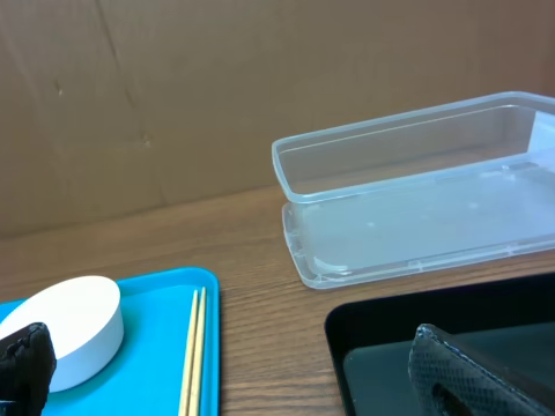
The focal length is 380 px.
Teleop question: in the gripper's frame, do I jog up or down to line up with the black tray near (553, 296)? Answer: down
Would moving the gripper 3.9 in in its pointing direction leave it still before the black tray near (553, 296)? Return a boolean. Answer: true
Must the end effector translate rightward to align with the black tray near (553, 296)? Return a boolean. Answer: true
